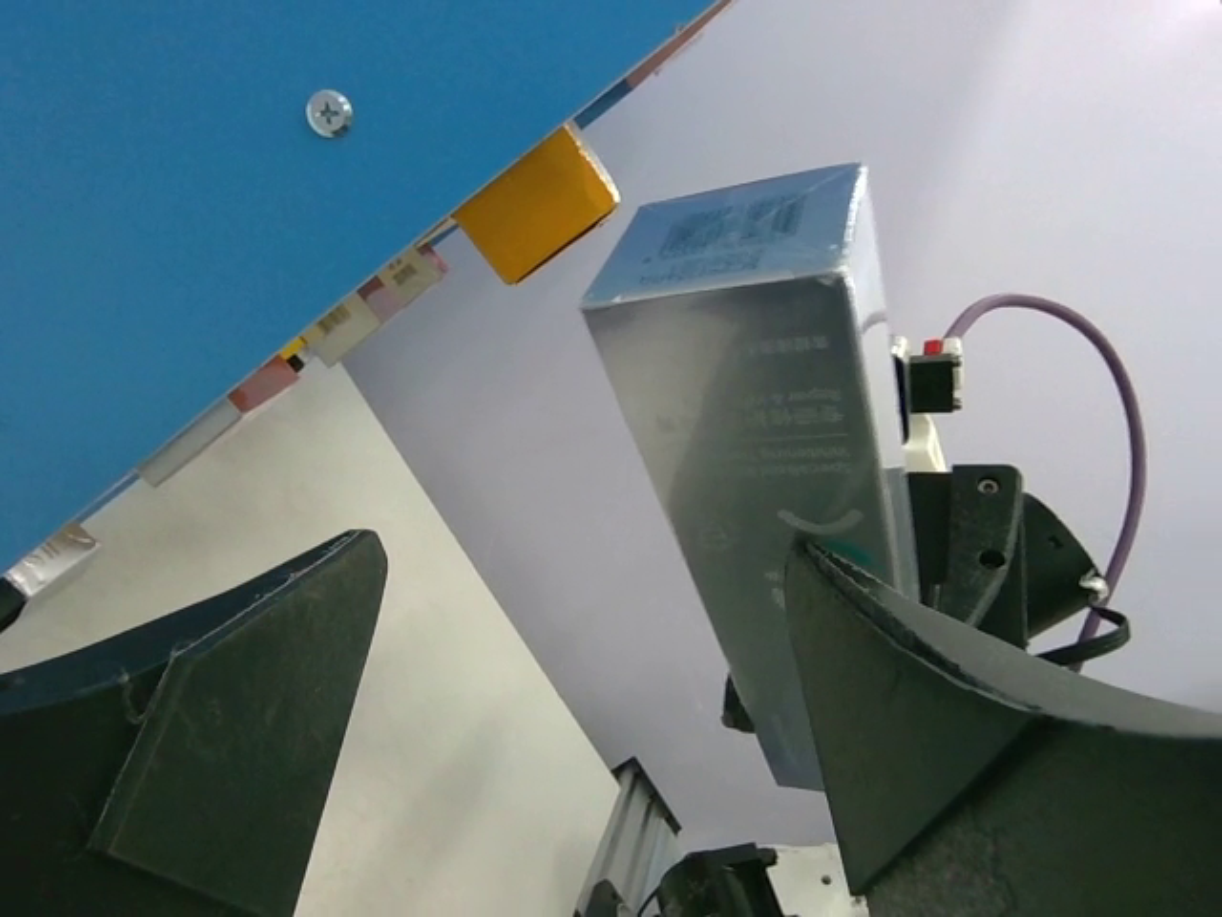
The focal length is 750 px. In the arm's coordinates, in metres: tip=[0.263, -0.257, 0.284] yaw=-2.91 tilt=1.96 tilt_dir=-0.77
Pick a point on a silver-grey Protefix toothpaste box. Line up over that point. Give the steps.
Silver-grey Protefix toothpaste box: at (732, 310)
Where the gripper would land: (581, 553)
Error right in the picture ~ -0.023 m (as if seen from straight overhead; perspective puts the point's pixel right of the landing spot)
Error up in the picture ~ -0.028 m (as if seen from straight overhead; perspective puts the point's pixel above the landing spot)
Picture right, in the arm's axes = (cos(yaw), sin(yaw)) = (cos(-2.91), sin(-2.91)) = (-0.973, -0.230)
Picture up, in the arm's axes = (-sin(yaw), cos(yaw)) = (0.230, -0.973)
Move = error right * picture right + error up * picture up = -0.023 * (-0.973, -0.230) + (-0.028) * (0.230, -0.973) = (0.016, 0.033) m
Target = tip + move = (0.263, -0.257) + (0.016, 0.033) = (0.279, -0.224) m
Distance to move = sqrt(0.016**2 + 0.033**2) = 0.037 m
Lined up before the move (within 0.02 m)? 0.037 >= 0.02, so no
